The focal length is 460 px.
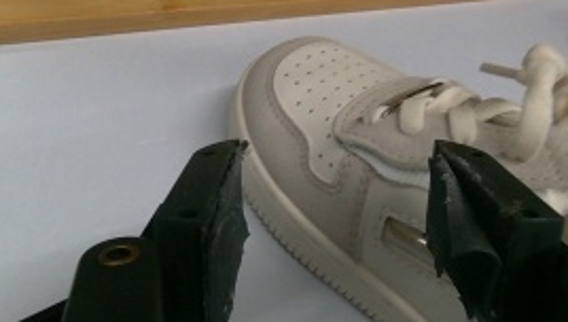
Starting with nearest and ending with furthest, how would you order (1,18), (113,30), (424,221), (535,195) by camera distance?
(535,195) → (424,221) → (1,18) → (113,30)

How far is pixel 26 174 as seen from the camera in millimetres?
151

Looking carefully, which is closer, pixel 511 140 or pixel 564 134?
pixel 511 140

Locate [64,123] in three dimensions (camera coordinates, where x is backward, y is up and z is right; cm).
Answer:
(-16.6, 1.3, -7.8)

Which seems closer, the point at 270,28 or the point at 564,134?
the point at 564,134

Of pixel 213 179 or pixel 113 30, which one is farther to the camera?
pixel 113 30

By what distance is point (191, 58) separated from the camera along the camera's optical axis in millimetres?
202

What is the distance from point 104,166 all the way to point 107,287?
0.10 metres

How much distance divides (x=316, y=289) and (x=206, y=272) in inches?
3.30

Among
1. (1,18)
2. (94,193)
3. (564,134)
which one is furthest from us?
(1,18)

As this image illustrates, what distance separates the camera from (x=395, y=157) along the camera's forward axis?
117mm

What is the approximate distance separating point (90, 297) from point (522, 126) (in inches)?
3.45

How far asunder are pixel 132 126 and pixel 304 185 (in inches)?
2.88

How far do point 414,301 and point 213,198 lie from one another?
7.7cm

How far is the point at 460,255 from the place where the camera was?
0.245ft

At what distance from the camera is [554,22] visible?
309 millimetres

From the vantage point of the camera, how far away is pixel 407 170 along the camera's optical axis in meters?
0.11

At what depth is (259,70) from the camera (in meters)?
0.16

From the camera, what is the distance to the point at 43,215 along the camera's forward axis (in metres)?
0.14

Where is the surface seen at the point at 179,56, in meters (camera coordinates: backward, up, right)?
(-0.200, 0.045, -0.045)

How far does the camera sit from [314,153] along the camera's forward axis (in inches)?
5.44

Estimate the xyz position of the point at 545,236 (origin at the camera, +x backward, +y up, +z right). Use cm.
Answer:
(-6.9, -1.2, 4.0)

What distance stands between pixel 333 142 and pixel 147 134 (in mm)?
74
